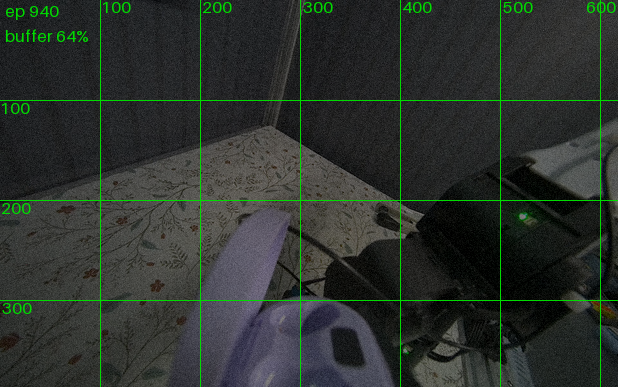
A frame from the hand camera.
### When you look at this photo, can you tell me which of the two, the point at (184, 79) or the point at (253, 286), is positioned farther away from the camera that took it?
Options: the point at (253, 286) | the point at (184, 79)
the point at (184, 79)

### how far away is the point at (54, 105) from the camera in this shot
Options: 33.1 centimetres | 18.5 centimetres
33.1 centimetres

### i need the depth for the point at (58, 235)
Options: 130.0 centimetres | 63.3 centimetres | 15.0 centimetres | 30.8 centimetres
30.8 centimetres

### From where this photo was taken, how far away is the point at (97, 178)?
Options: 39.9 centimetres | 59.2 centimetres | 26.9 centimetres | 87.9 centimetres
39.9 centimetres

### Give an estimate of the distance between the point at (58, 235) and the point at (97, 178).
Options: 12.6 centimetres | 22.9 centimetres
12.6 centimetres

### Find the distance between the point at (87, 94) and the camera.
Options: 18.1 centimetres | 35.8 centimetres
35.8 centimetres

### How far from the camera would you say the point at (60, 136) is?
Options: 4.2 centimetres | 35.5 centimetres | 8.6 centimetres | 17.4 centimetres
35.5 centimetres

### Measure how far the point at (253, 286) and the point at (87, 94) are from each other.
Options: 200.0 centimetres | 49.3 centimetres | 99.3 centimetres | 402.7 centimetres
49.3 centimetres

